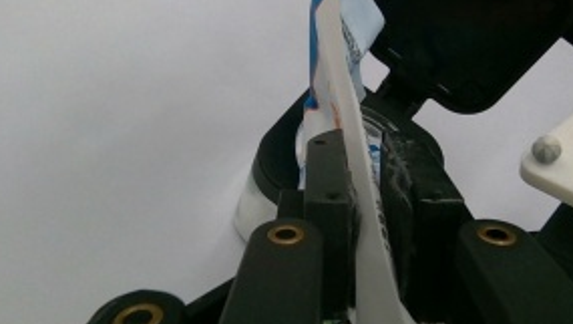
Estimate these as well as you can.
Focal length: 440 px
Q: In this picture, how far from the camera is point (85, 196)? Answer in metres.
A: 0.237 m.
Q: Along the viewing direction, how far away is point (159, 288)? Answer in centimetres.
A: Maybe 22.3 cm.
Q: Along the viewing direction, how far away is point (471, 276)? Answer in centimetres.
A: Maybe 6.6 cm.
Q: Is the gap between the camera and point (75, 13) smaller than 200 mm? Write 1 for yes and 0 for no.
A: 0
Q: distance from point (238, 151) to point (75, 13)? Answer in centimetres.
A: They're about 14.1 cm apart.
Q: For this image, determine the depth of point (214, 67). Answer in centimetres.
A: That's 29.7 cm.
